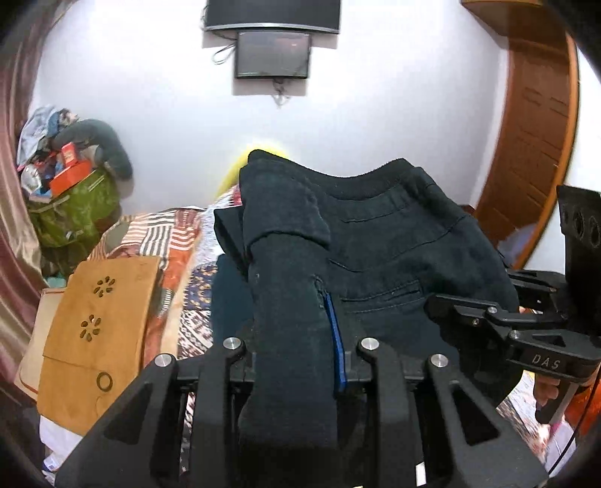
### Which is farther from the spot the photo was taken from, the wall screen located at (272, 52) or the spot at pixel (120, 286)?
From the camera's viewpoint, the farther of the wall screen located at (272, 52) and the spot at pixel (120, 286) is the wall screen located at (272, 52).

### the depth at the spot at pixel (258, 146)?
The scene depth at the spot at pixel (258, 146) is 1236 millimeters.

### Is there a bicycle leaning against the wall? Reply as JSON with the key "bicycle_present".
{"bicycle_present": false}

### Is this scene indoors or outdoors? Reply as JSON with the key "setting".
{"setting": "indoors"}

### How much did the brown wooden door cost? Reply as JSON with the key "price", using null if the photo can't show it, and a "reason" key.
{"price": null, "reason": "The photo can't show what the door cost."}

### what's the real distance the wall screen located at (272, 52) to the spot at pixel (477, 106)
The distance of the wall screen located at (272, 52) from the spot at pixel (477, 106) is about 1737 millimeters.

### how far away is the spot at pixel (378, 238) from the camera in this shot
The spot at pixel (378, 238) appears at a camera distance of 179 millimeters.

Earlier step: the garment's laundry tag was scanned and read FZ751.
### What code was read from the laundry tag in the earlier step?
FZ751

